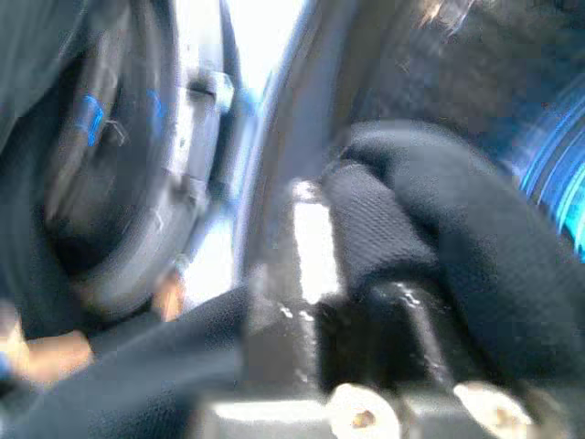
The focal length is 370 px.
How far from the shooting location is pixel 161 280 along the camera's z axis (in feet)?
1.053

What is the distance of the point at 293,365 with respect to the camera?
0.064 m

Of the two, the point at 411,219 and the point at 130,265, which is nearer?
the point at 411,219

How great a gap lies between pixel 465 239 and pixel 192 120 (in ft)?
0.849

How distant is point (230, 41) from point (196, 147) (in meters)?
0.082

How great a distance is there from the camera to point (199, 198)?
297mm

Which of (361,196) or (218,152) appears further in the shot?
(218,152)

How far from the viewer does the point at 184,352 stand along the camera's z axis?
0.283ft

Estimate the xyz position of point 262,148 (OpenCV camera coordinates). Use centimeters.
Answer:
(-2.2, -4.9, 27.0)

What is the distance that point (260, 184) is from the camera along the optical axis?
0.906ft

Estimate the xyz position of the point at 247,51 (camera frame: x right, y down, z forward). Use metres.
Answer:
(-0.034, -0.122, 0.275)

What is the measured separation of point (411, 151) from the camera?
0.074 m

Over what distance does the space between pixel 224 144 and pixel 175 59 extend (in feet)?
0.240

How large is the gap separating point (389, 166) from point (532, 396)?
4.7 centimetres

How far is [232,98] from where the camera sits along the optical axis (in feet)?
0.926

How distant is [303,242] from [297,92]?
0.687 feet

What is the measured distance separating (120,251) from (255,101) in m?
0.172

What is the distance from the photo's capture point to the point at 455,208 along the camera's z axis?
62mm

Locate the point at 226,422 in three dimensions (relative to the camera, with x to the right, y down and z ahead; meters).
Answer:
(-0.010, 0.032, 0.057)

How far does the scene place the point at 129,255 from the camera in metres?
0.315

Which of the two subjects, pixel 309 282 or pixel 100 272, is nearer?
pixel 309 282
